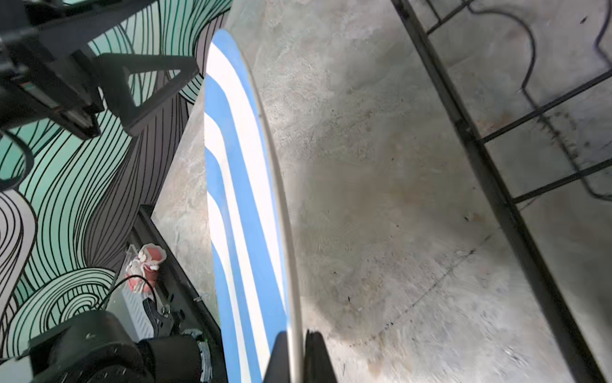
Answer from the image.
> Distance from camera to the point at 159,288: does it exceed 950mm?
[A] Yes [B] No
B
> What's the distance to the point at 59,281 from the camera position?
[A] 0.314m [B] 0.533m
B
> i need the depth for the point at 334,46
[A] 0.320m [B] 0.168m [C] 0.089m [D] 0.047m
A
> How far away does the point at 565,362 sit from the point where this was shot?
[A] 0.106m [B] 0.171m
B
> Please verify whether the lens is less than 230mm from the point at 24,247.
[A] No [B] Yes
A
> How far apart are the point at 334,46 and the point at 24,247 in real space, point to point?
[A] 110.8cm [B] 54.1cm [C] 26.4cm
B
